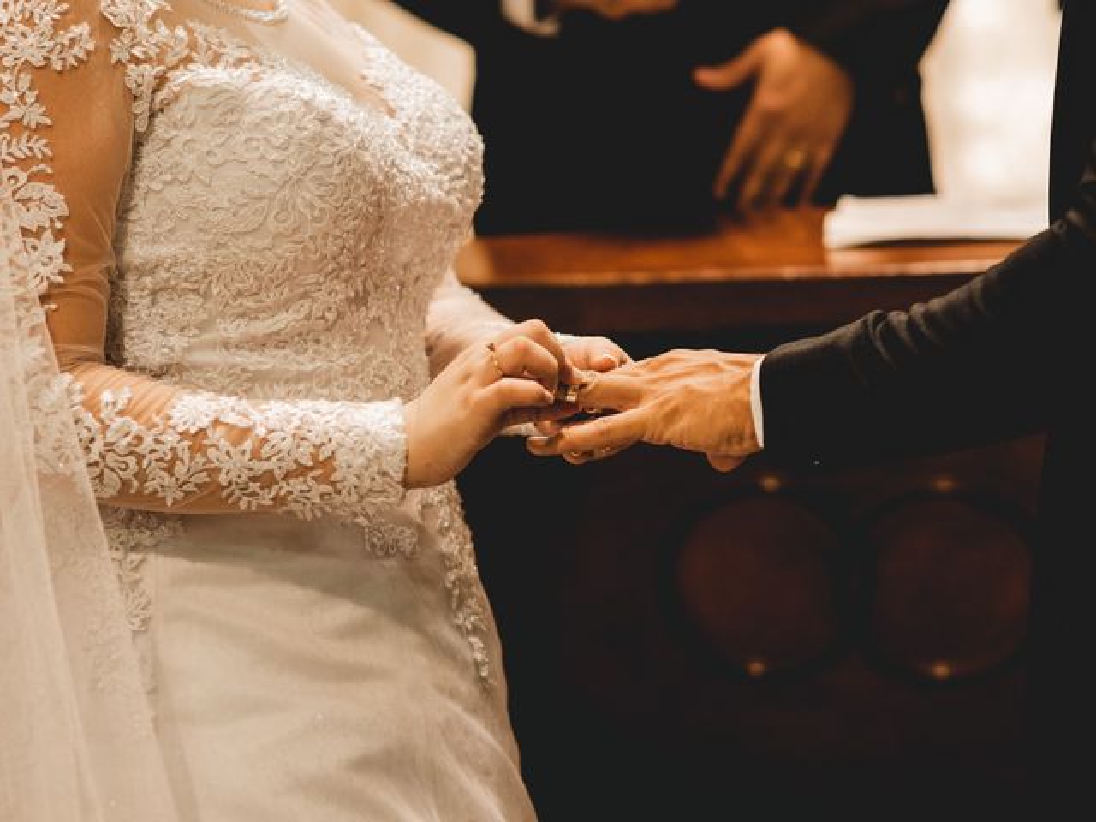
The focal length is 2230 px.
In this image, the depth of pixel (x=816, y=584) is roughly 254 cm.
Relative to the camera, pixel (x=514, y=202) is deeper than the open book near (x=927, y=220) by 53 cm.
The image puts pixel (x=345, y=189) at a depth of 171 cm.
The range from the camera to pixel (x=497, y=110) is 302 cm.
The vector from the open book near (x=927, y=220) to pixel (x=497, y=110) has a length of 74 cm.
